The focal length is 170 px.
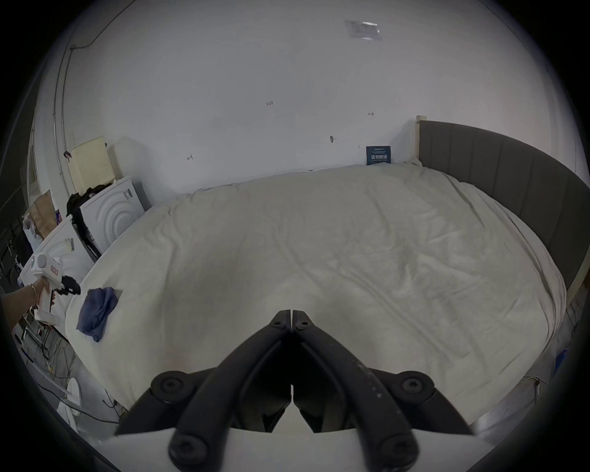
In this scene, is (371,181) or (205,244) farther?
(371,181)

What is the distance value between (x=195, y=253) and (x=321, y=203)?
41.9 cm

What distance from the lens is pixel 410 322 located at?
212 millimetres

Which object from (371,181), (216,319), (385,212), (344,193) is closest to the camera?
(216,319)

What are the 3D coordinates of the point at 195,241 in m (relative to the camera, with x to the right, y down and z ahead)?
(-0.318, 0.014, 0.501)

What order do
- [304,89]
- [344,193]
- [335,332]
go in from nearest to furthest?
1. [335,332]
2. [344,193]
3. [304,89]

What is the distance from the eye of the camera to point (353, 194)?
59.9 centimetres

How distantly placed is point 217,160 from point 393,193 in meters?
1.06

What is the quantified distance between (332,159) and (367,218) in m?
0.72

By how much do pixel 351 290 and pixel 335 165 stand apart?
94.8cm

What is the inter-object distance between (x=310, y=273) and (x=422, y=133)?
1.10 m

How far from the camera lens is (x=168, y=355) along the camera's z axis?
0.680ft

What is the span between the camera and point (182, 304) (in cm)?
30.1

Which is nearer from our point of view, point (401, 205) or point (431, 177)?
point (401, 205)

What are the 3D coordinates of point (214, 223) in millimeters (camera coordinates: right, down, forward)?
(-288, -46, 578)

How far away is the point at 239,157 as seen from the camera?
1.02 meters

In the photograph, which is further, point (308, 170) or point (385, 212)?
point (308, 170)

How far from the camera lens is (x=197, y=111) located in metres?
0.84

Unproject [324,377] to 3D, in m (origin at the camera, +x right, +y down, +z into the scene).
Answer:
(0.012, 0.056, 0.054)

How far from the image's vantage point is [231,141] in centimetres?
96.6

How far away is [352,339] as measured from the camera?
217 millimetres

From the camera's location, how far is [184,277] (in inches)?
14.55

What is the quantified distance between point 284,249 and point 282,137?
0.84m
